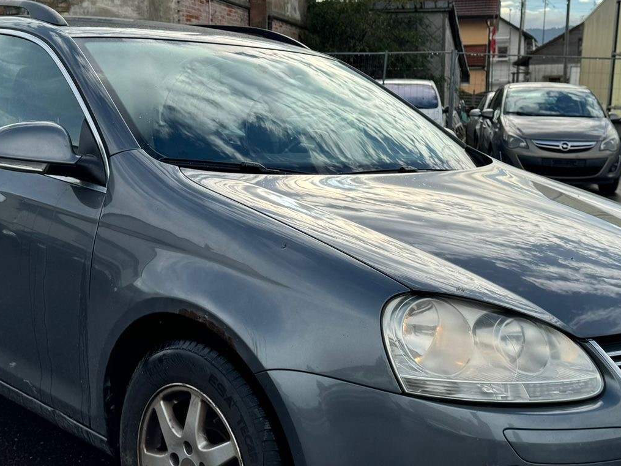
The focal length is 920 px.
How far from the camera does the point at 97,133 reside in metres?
2.90

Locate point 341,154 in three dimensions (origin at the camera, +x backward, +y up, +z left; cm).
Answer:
(-325, 28, -11)

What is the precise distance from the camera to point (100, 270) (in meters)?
2.71

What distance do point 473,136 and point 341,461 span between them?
14.5m

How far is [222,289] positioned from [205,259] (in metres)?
0.12

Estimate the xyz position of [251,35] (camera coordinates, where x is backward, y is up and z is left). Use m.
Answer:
(-4.07, 0.87, 0.26)

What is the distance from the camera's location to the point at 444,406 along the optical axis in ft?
6.78

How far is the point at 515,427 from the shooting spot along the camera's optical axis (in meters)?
2.06

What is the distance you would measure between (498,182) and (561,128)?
1027 centimetres

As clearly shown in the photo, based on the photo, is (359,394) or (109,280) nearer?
(359,394)

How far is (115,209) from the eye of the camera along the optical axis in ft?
8.90

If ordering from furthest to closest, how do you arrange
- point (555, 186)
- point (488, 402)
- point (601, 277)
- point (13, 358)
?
point (555, 186)
point (13, 358)
point (601, 277)
point (488, 402)

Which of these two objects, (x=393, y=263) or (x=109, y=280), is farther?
(x=109, y=280)

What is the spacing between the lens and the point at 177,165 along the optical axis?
277cm

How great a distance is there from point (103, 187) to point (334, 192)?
0.70m

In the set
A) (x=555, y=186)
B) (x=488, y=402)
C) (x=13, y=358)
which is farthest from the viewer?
(x=555, y=186)

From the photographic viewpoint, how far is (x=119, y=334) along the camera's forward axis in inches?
104

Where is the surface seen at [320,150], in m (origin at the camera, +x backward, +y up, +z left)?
(-3.21, 0.28, -0.03)

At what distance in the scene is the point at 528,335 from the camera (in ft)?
7.13

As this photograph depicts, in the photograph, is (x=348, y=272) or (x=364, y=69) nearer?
(x=348, y=272)

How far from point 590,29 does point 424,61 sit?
23.1 ft

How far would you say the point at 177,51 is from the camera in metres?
3.43

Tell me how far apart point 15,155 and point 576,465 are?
73.5 inches
